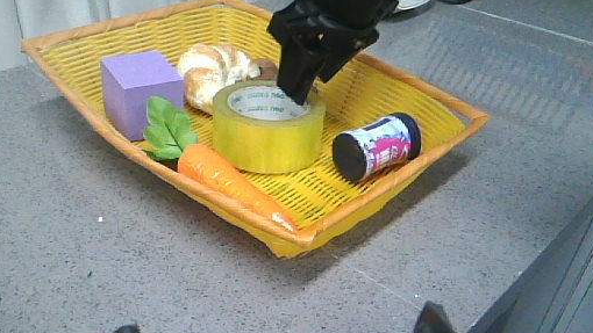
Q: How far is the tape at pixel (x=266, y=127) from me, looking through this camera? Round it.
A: Around 52 cm.
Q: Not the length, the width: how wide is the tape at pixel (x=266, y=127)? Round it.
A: 11 cm or so.
